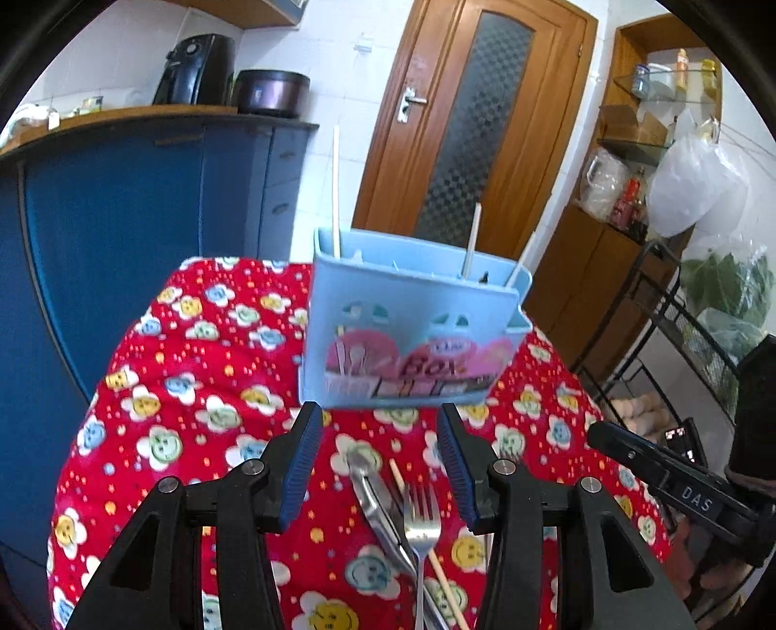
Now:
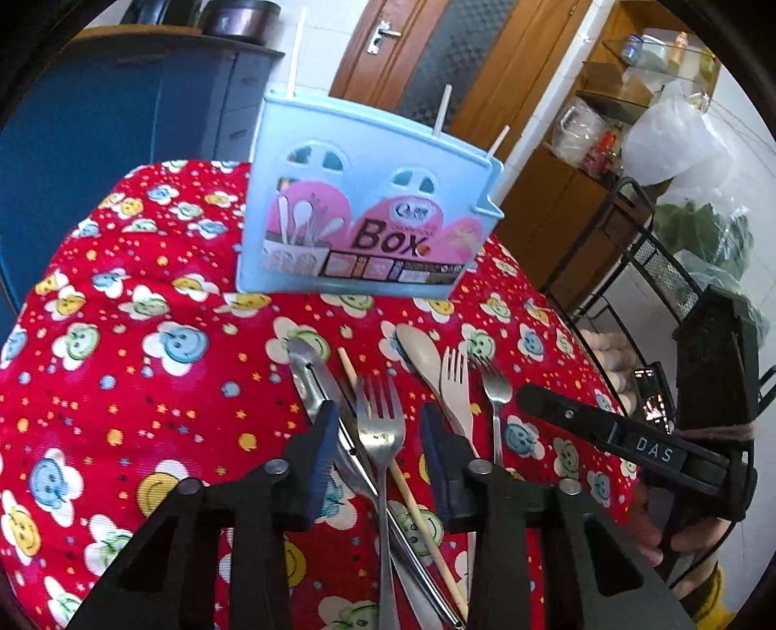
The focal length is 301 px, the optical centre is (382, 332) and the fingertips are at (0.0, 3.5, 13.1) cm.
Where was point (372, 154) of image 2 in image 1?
[413, 304]
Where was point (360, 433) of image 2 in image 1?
[406, 530]
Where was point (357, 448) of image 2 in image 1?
[403, 541]
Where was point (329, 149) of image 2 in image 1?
[377, 303]
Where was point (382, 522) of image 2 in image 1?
[419, 593]
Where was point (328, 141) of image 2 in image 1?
[375, 297]
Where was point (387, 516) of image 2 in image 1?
[422, 590]
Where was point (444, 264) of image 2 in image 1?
[479, 376]
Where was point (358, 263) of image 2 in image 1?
[405, 385]
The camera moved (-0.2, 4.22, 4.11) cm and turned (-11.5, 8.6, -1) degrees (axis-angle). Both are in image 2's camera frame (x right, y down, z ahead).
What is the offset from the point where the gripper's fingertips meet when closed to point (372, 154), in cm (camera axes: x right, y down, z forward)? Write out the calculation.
Same point in image 1: (413, 304)
Lens distortion: too large to triangulate
Depth ≈ 14.6 cm
Right of the camera ≈ -0.5 cm
Down from the camera ≈ -9.9 cm
From the fingertips = (right, down, depth) − fingertips = (-0.5, -9.9, 14.6) − (0.0, 3.5, 13.1) = (-0.5, -13.4, 1.5) cm
Between the fingers? no
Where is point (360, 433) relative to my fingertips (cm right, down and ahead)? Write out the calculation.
Same point in image 1: (406, 530)
Lens distortion: too large to triangulate
Depth ≈ 13.7 cm
Right of the camera ≈ -1.0 cm
Down from the camera ≈ 4.8 cm
From the fingertips = (right, down, depth) − fingertips = (-1.0, 4.8, 13.7) − (0.0, 3.5, 13.1) = (-1.0, 1.3, 0.6) cm
Between the fingers? maybe
